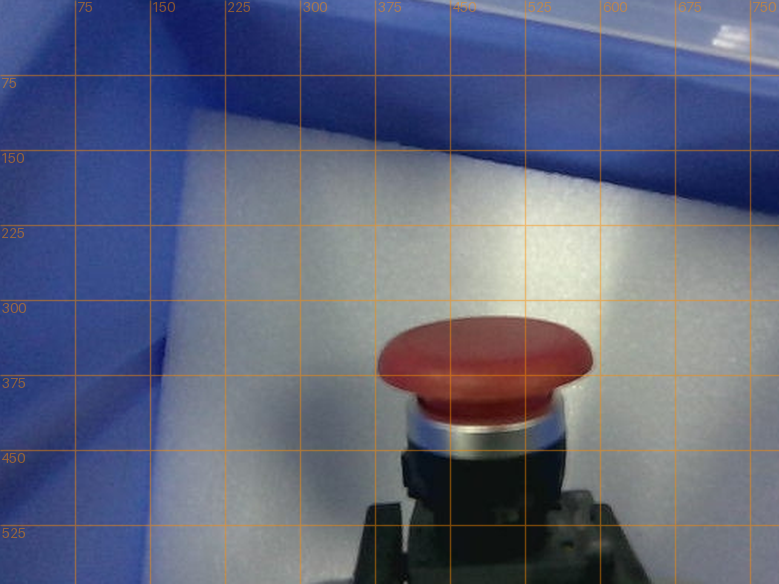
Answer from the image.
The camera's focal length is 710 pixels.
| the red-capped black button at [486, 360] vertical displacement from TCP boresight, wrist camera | Up by 4.8 centimeters. |
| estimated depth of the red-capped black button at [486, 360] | 13.1 centimeters. |
